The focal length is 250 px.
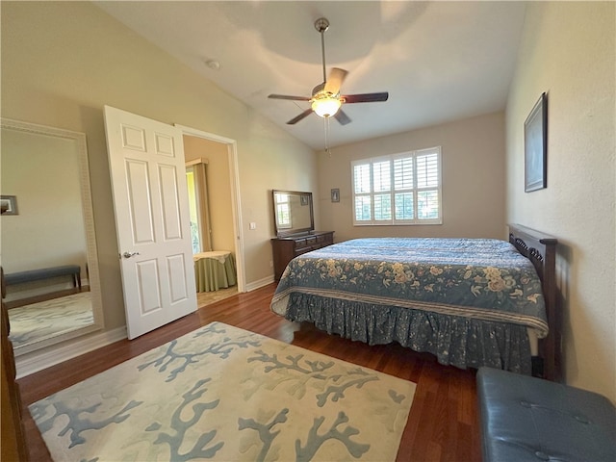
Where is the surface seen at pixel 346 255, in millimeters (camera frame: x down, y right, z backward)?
(242, 374, -2463)

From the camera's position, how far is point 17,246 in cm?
209

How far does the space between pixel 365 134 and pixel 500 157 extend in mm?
2216

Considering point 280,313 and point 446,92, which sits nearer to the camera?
point 280,313

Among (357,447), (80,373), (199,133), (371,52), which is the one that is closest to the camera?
(357,447)

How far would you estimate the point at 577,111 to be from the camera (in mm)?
1272

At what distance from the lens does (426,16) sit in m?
2.29

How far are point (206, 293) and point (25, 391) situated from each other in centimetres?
229

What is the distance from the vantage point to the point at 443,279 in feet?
6.08

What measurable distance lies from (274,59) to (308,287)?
8.58ft

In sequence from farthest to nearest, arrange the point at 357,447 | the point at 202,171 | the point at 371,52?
the point at 202,171, the point at 371,52, the point at 357,447

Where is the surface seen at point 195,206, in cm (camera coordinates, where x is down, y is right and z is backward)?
(-46, -212, -473)

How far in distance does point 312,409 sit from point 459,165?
436cm

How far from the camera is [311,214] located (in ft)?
17.6

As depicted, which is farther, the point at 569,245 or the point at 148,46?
the point at 148,46

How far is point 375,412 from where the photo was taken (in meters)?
1.47

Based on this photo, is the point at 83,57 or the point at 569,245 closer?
the point at 569,245

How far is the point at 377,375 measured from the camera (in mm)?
1801

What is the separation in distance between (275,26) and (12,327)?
11.8 ft

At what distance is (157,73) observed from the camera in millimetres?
2887

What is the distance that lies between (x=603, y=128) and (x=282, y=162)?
4127 mm

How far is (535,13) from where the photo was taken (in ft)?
6.33

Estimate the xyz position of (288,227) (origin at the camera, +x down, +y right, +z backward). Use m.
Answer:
(-0.06, -0.38, -4.78)
